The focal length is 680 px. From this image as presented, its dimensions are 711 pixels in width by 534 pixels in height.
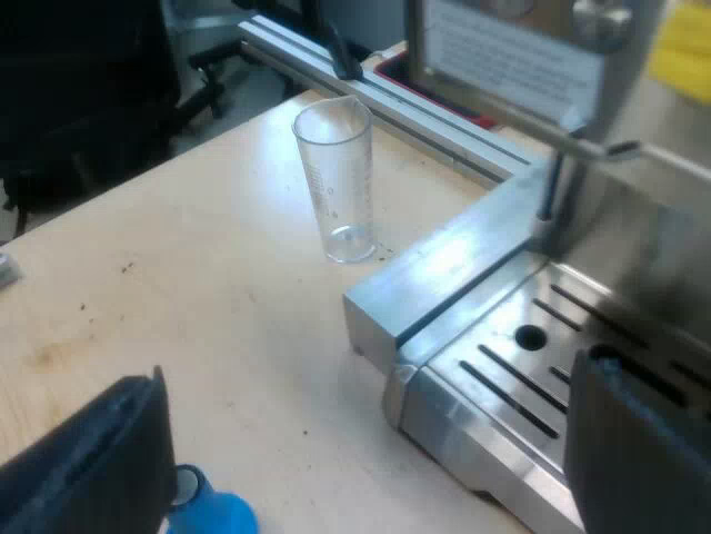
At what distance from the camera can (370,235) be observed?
505 mm

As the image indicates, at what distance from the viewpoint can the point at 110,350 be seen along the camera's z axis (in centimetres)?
47.4

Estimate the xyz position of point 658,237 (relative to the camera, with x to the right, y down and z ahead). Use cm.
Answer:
(14.9, -2.1, 34.8)

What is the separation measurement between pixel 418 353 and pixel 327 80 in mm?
361

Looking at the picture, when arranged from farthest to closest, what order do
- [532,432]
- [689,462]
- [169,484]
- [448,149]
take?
[448,149]
[532,432]
[169,484]
[689,462]

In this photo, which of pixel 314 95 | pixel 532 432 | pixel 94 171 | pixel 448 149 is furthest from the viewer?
pixel 94 171

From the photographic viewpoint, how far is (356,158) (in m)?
0.435

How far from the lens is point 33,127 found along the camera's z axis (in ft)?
3.269

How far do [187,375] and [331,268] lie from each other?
0.130 metres

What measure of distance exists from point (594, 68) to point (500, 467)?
0.208 m

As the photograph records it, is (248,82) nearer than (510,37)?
No

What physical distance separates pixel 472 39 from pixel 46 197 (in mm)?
1690

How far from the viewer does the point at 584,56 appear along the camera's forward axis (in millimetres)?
192

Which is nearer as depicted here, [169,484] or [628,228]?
[169,484]

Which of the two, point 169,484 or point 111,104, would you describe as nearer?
point 169,484

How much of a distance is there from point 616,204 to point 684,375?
3.73 inches

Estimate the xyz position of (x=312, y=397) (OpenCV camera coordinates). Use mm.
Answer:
(-33, 75, 432)

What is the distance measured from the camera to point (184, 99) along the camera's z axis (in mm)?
1918

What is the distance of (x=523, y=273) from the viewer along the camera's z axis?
414 mm

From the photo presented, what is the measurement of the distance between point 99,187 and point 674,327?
1.257m

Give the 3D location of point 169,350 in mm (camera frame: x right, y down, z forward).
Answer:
(-135, 49, 469)

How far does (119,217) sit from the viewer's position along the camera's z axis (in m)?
0.572

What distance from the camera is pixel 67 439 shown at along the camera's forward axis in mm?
82
